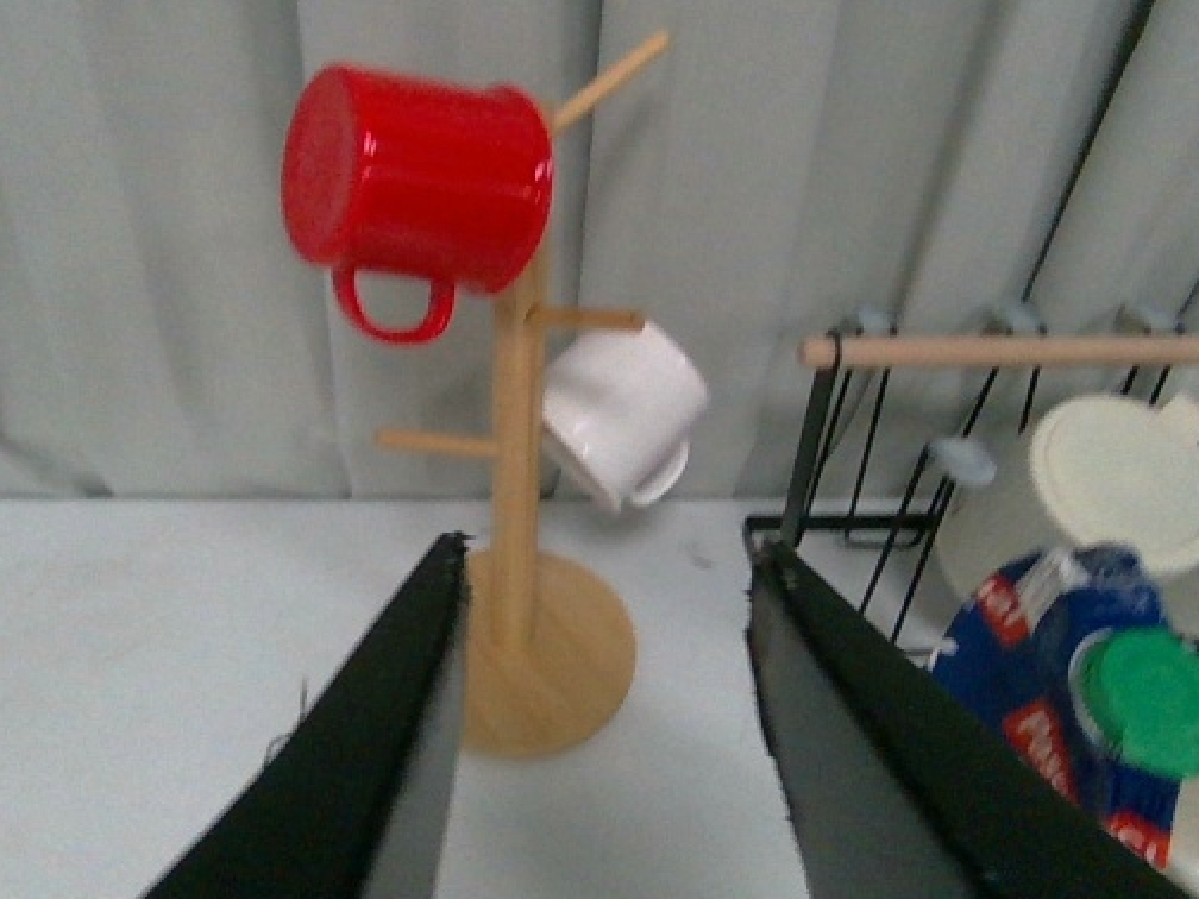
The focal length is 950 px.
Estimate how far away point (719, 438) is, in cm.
53.8
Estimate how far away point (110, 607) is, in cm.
51.0
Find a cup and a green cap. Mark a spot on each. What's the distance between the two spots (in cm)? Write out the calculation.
Cup: pixel (417, 179), depth: about 29.2 cm
Green cap: pixel (1152, 695), depth: about 23.5 cm
Offset in the image plane: about 23.4 cm
Depth offset = 29.2 - 23.5 = 5.7 cm
Distance = sqrt(offset in the image plane^2 + depth offset^2) = sqrt(23.4^2 + 5.7^2) = 24.1 cm
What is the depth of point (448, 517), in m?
0.569
